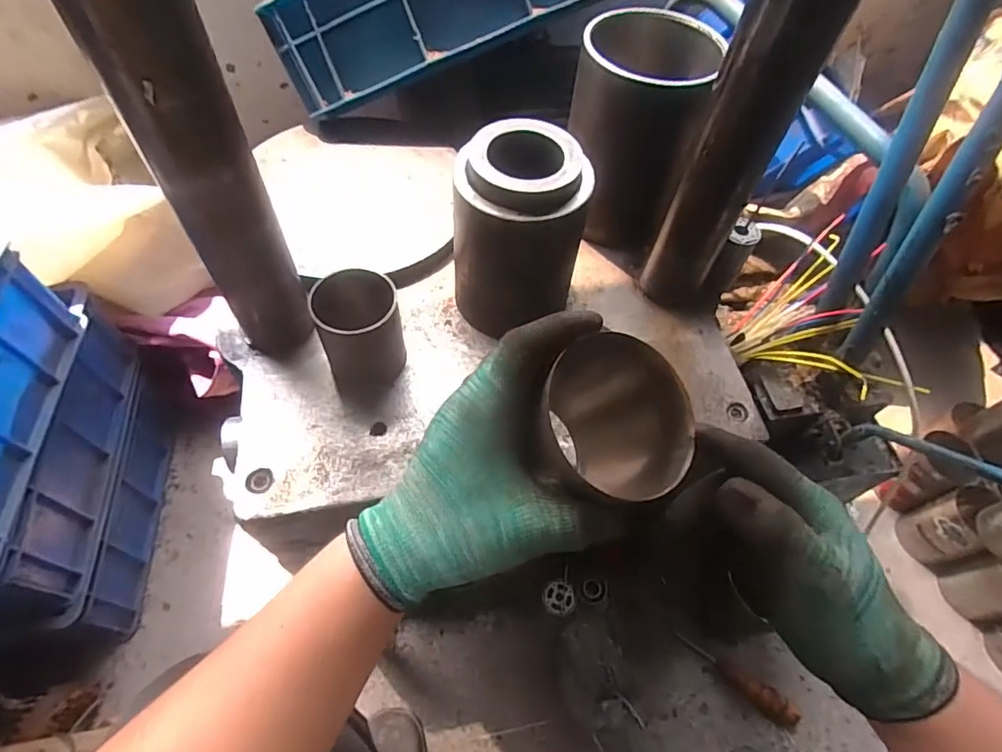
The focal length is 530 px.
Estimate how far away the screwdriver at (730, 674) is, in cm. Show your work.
Opposite edges: (679, 631), (791, 729)
Physical size across the line of sight ≈ 21.0 cm
Size in pixels = √((791 - 679)² + (729 - 631)²) = 149 px
Depth = focal length × physical size / size in pixels = 530 × 21.0 / 149 = 74.7 cm
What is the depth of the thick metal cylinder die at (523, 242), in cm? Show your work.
Opposite edges: (501, 119), (501, 337)
Physical size across the line of sight ≈ 18.9 cm
Size in pixels = 337 - 119 = 218 px
Depth = focal length × physical size / size in pixels = 530 × 18.9 / 218 = 45.9 cm
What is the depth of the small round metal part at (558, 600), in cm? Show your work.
Opposite edges: (558, 578), (558, 616)
Physical size across the line of sight ≈ 5.8 cm
Size in pixels = 616 - 578 = 38 px
Depth = focal length × physical size / size in pixels = 530 × 5.8 / 38 = 80.9 cm
